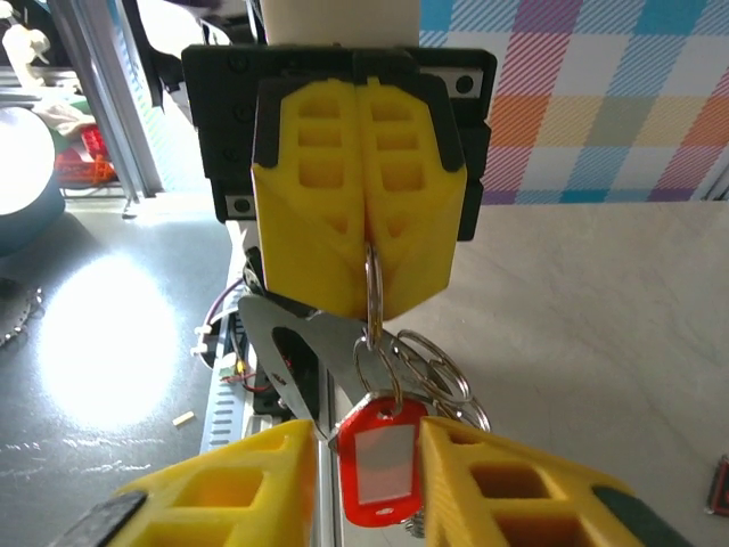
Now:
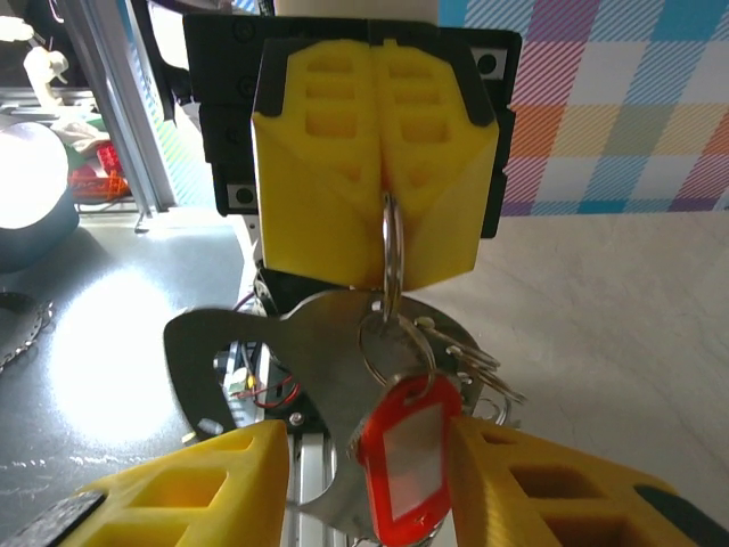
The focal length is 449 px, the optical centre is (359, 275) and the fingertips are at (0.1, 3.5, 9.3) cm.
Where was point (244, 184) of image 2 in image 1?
[241, 195]
